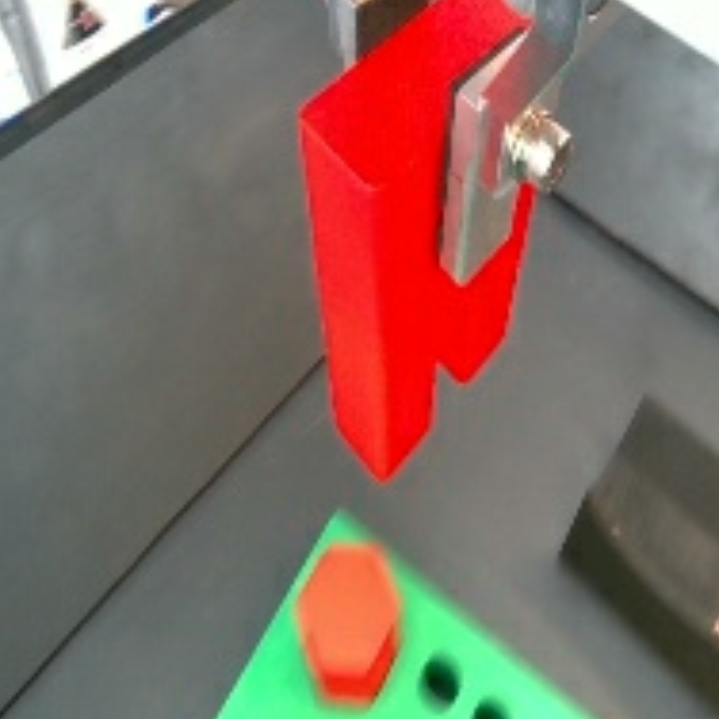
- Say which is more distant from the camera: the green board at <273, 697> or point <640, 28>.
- point <640, 28>
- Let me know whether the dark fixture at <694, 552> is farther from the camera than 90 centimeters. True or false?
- false
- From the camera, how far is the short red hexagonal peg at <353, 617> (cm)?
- 30.0 centimeters
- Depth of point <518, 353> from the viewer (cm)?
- 48.8 centimeters
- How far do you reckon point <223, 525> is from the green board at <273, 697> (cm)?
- 12.2 centimeters
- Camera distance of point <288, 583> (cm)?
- 41.4 centimeters
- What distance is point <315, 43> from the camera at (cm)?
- 46.9 centimeters
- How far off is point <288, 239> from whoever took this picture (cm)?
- 46.5 centimeters
